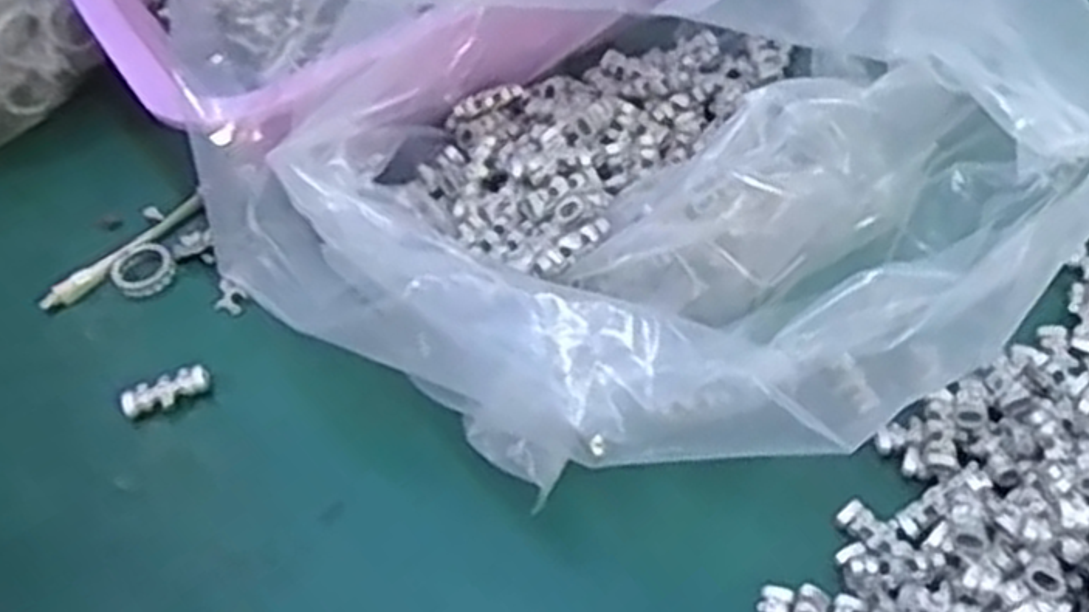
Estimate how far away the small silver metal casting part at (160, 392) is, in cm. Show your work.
Edges: (120, 409), (211, 376)
Real size ≈ 3.6 cm
Size in the image = √((211 - 120)² + (409 - 376)²) = 97 px
Focal length ≈ 1130 px
Distance from the camera = focal length · real size / size in the image = 1130 · 3.6 / 97 = 41.9 cm
